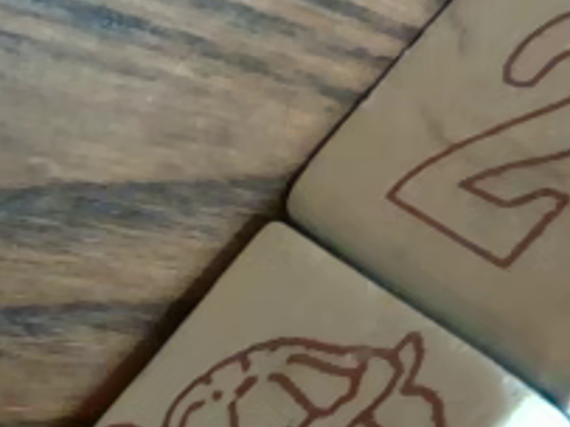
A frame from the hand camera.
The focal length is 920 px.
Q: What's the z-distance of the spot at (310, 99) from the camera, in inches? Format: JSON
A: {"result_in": 3}
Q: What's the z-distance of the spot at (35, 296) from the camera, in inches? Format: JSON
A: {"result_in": 3}
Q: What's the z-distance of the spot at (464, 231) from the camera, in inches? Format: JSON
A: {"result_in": 3}
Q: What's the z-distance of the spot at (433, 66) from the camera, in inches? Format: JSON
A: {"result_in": 3}
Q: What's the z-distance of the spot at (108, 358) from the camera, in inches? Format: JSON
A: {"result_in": 3}
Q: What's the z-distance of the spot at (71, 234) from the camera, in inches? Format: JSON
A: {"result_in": 3}
